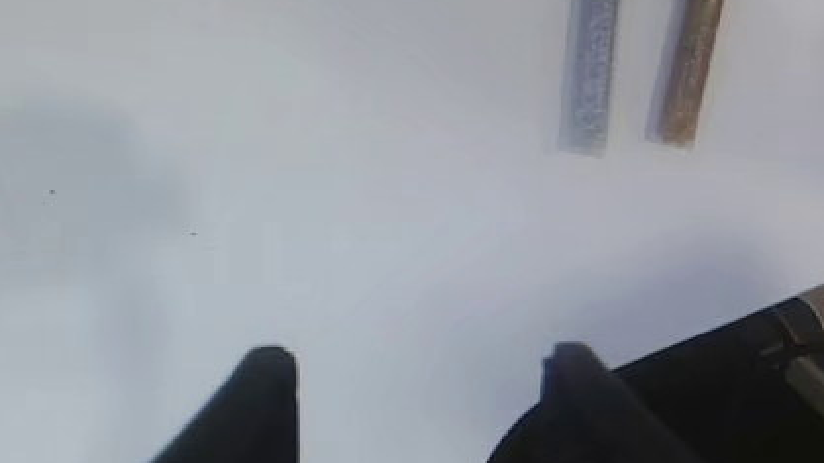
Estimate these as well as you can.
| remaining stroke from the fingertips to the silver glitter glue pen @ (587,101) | 25.0 centimeters |
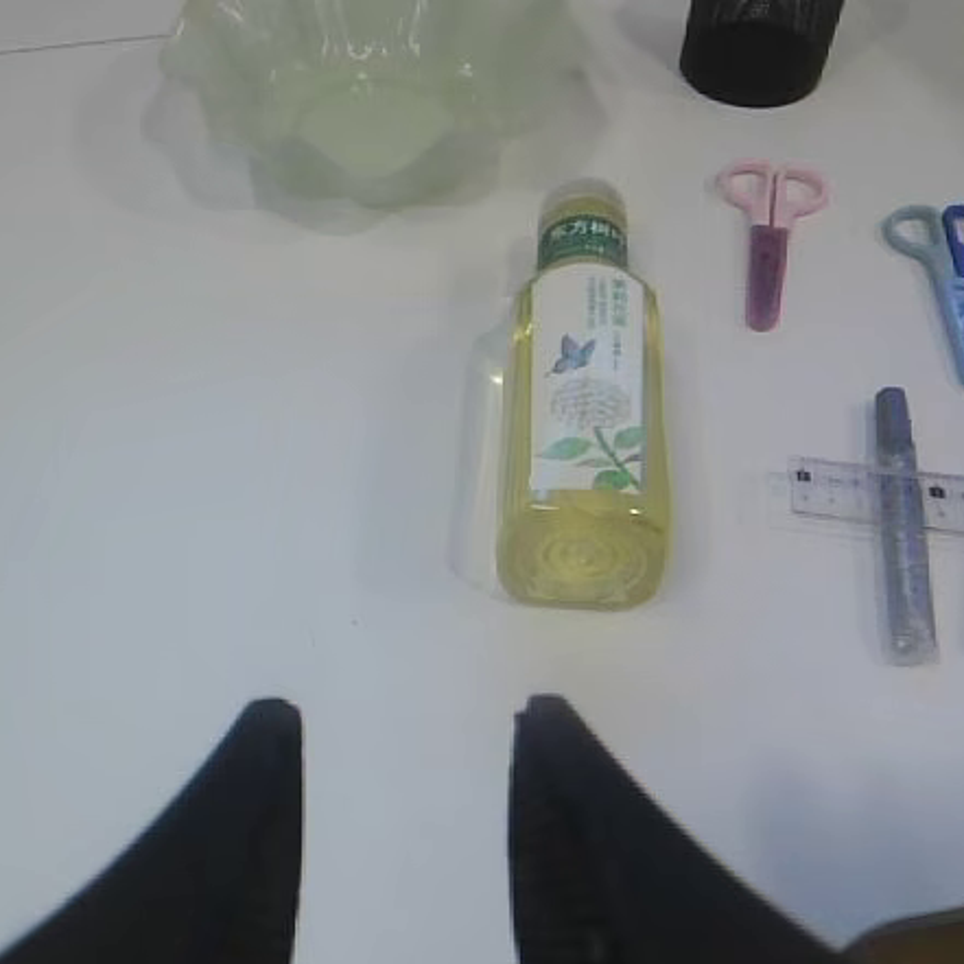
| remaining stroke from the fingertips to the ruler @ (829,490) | 30.5 centimeters |
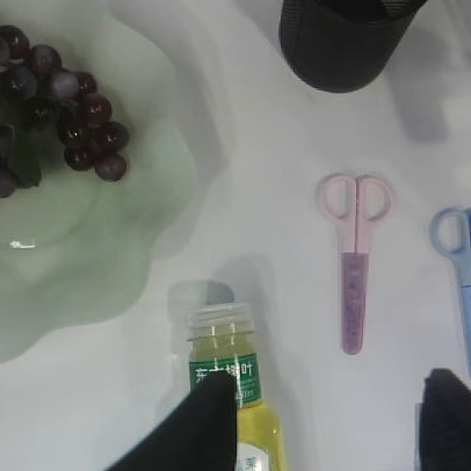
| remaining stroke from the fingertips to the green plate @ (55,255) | 23.6 centimeters |
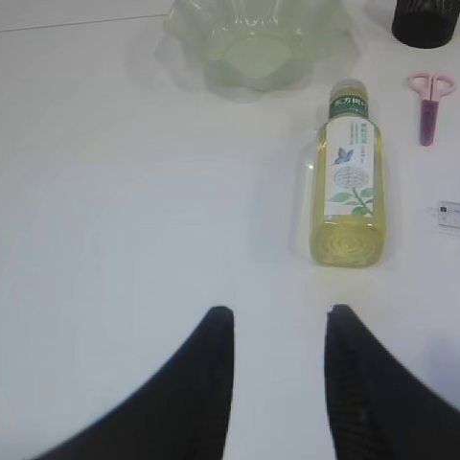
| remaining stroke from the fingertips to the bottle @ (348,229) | 23.6 centimeters |
